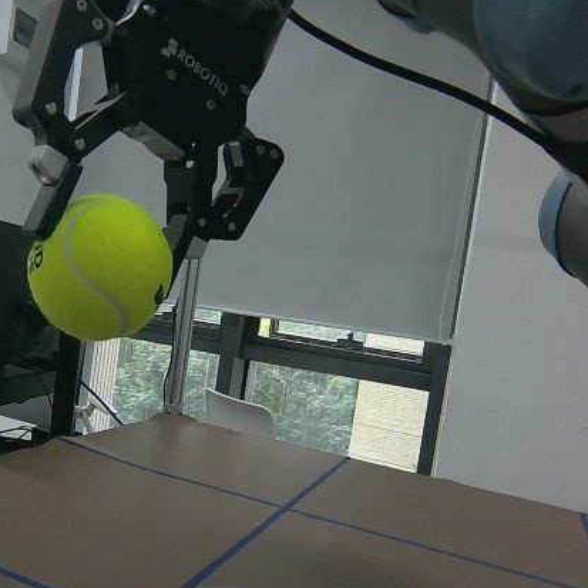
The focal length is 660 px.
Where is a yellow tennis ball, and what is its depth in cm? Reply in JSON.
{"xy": [98, 276], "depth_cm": 29.6}
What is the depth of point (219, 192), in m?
0.342
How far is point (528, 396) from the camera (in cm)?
218.7
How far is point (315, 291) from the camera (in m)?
2.581
